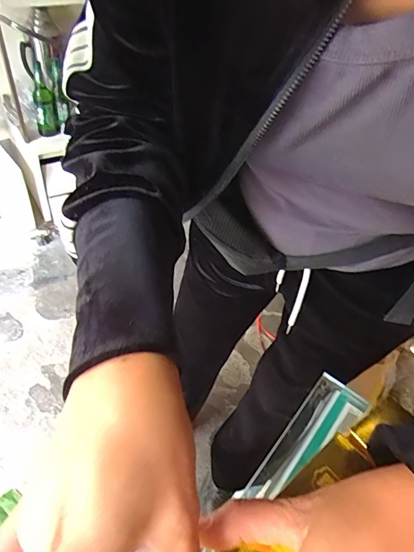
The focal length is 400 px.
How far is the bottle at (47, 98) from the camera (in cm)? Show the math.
Endpoints: (38, 60), (50, 136)
Physical size ≈ 26.2 cm
Size in the image = √((50 - 38)² + (136 - 60)²) = 77 px
Depth = focal length × physical size / size in the image = 400 × 26.2 / 77 = 136.1 cm
